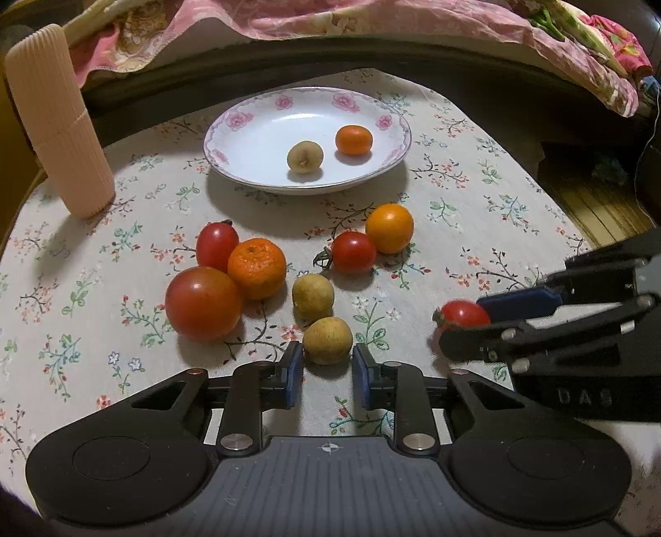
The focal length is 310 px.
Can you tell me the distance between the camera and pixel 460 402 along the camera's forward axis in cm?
7.7

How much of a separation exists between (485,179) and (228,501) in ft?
0.999

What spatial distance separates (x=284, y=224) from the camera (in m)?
0.220

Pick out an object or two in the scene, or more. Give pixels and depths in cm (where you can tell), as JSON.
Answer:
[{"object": "plate", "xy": [231, 123], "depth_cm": 26.1}, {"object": "orange", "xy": [389, 228], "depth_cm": 18.9}, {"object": "tan fruit", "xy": [328, 340], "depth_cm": 15.0}, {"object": "small tomato", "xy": [217, 245], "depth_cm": 17.7}, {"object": "ribbed pink cylinder", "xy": [57, 123]}, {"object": "stemmed tomato", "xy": [353, 252], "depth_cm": 18.2}]

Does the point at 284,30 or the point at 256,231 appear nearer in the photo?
the point at 256,231

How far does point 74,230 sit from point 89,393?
16.5 centimetres

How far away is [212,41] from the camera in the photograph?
24.3cm

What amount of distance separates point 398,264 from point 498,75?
44.8cm

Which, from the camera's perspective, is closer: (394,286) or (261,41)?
(394,286)

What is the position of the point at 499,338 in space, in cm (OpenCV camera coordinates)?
(7.1, 2.5, 11.5)

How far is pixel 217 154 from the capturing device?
0.751ft

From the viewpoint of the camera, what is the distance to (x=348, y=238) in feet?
0.604

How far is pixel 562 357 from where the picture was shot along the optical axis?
0.071 metres

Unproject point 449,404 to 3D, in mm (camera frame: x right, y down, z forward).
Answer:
(40, 42, 92)

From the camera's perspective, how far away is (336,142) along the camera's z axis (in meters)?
0.247

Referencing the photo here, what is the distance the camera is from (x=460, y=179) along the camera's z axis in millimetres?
256

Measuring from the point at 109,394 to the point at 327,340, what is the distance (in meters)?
0.137

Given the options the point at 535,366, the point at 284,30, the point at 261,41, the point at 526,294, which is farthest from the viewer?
the point at 261,41
